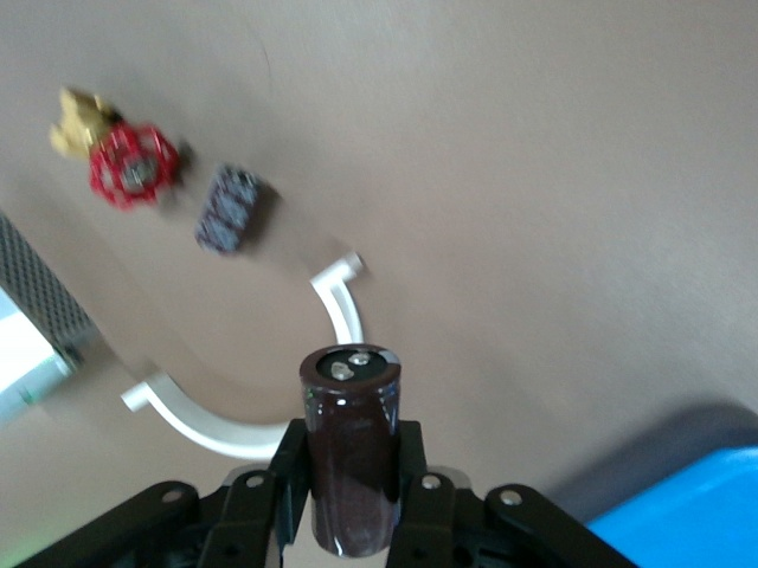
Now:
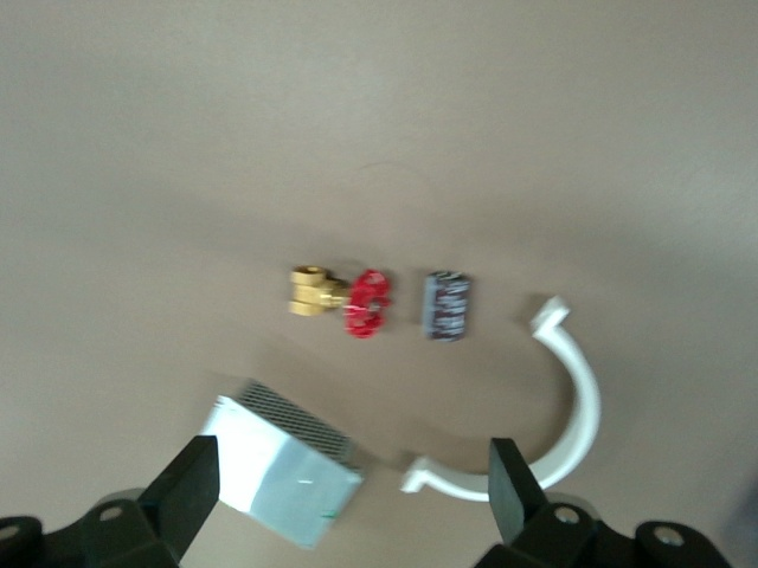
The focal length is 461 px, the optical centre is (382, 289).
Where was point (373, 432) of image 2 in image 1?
[120, 326]
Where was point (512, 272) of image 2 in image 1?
[321, 205]
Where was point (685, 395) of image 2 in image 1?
[452, 417]
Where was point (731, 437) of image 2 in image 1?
[480, 476]
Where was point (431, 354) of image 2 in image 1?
[207, 263]
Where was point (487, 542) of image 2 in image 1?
[206, 490]
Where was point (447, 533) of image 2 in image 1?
[167, 465]
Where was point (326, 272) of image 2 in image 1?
[111, 113]
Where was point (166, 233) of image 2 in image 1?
out of view
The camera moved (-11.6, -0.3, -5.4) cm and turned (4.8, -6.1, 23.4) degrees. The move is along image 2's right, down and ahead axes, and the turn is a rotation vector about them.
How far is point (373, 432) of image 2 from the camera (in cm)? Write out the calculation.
Same point in image 1: (120, 326)
Lens distortion: small
Without the rotation = (120, 326) rotated by (-4.8, 6.1, -23.4) degrees = (218, 450)
Parallax in x = 218 - 373 = -155 px
Pixels from centre = 218 - 382 = -164 px
Depth = (focal length * move right - pixels from centre * move ahead) / parallax = (461 * (-11.6) - (-164) * (-5.4)) / (-155) = (-5347.6 - 885.6) / (-155) = -6233.2 / (-155) = 40.2 cm
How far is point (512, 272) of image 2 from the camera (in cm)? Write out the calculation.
Same point in image 1: (321, 205)
Lens distortion: small
Without the rotation = (321, 205) rotated by (-4.8, 6.1, -23.4) degrees = (349, 265)
Parallax in x = 349 - 512 = -163 px
Pixels from centre = 349 - 382 = -33 px
Depth = (focal length * move right - pixels from centre * move ahead) / parallax = (461 * (-11.6) - (-33) * (-5.4)) / (-163) = (-5347.6 - 178.2) / (-163) = -5525.8 / (-163) = 33.9 cm
